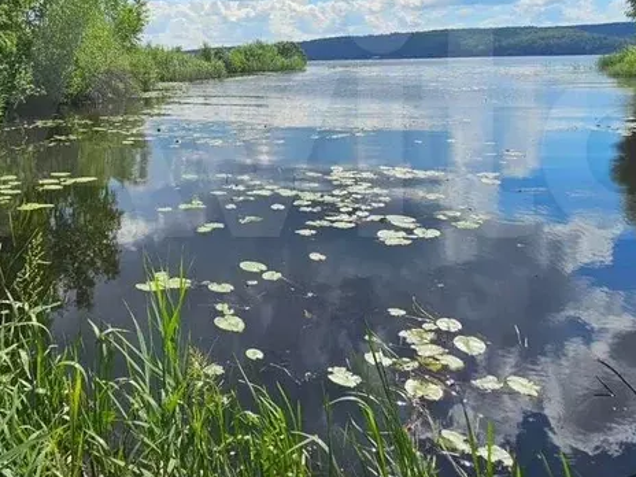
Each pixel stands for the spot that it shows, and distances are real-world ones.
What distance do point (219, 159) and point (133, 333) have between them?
24.6ft

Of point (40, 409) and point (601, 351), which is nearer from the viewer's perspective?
point (40, 409)

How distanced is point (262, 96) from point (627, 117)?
1640 cm

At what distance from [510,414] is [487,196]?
18.5 feet

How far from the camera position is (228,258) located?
617 centimetres

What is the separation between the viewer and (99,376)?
8.87 ft

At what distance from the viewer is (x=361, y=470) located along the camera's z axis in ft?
10.8

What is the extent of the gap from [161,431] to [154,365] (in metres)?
0.33

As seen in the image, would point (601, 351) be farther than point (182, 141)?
No

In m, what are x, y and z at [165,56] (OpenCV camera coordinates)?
(-12.30, -14.69, 44.72)

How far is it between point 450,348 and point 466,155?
853 cm

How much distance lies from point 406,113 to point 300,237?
15185mm

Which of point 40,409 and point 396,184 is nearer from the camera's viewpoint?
point 40,409

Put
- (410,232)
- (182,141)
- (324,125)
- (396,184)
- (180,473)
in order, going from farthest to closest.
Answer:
(324,125)
(182,141)
(396,184)
(410,232)
(180,473)

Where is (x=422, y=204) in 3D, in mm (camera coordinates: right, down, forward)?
(1311, -527, 8509)

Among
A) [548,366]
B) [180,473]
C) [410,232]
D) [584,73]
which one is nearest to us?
[180,473]

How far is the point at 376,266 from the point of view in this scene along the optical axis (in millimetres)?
6147

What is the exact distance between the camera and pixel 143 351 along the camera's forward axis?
279 cm

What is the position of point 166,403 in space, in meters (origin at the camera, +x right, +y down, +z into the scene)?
(-0.65, 0.67, 2.52)

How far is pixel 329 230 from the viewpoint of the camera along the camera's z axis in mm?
7147

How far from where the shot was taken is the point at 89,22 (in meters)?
23.6

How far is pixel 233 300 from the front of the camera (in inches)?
203

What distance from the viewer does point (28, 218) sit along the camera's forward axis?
7034mm
